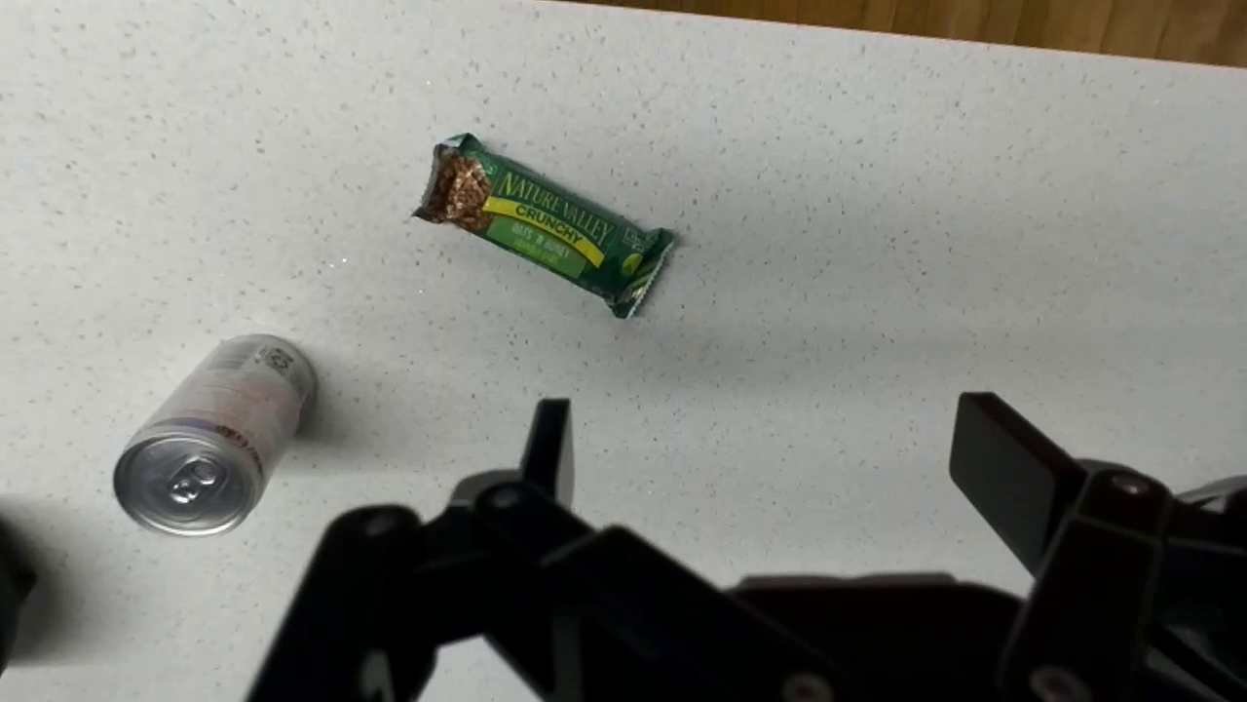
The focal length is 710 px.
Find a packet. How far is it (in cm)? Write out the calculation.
Location: (545, 227)
Edge pixels: (430, 170), (656, 279)
Span in the image = sqrt((656 - 430)**2 + (279 - 170)**2) = 251 px
Physical span ~ 13.1 cm
Distance = focal length * physical span / span in the image = 710 * 13.1 / 251 = 37.1 cm
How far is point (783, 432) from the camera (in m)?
0.463
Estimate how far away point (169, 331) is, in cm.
37.6
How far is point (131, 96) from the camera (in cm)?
33.1
